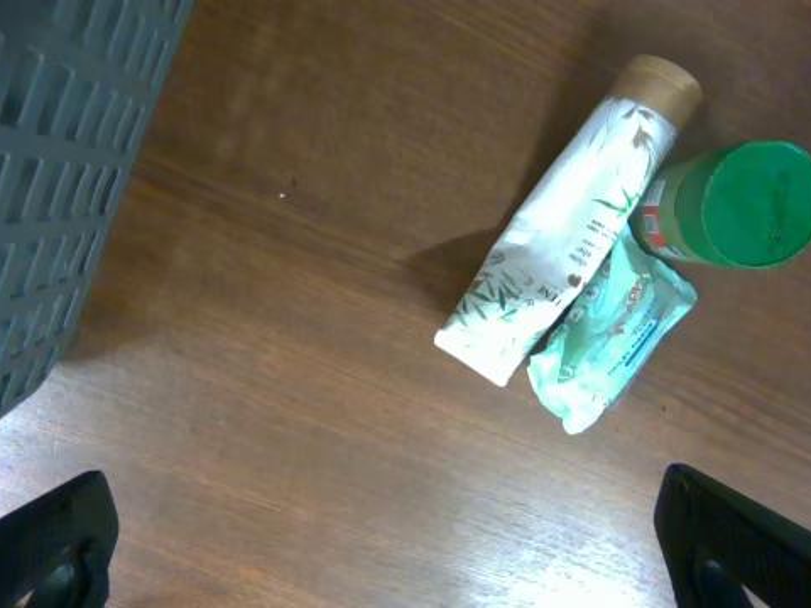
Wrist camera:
<question>What is the camera-relative position of the packet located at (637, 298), in centimeters, with the axes x right, y down, z forward?</question>
<answer>(14.7, -0.4, 32.4)</answer>
